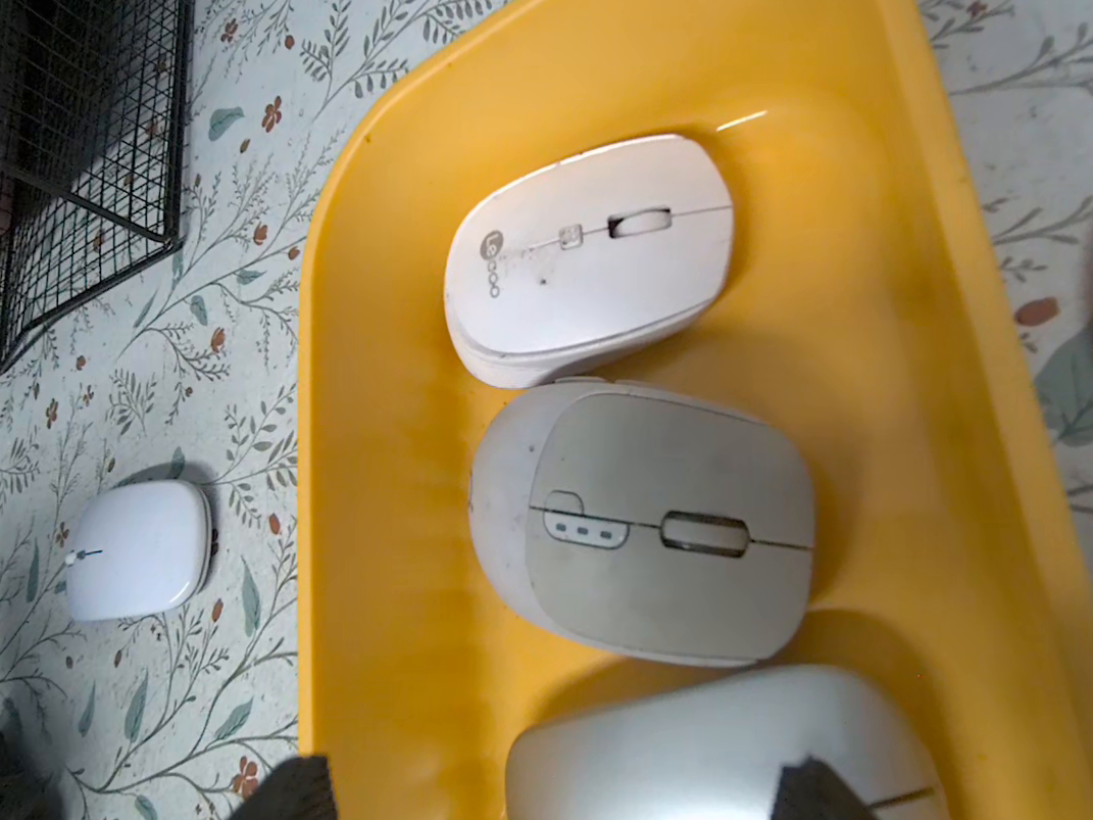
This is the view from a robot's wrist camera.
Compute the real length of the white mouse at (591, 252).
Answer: Somewhere around 9.0 cm.
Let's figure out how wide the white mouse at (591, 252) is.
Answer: 5.8 cm, roughly.
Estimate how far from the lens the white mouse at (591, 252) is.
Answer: 19.1 cm.
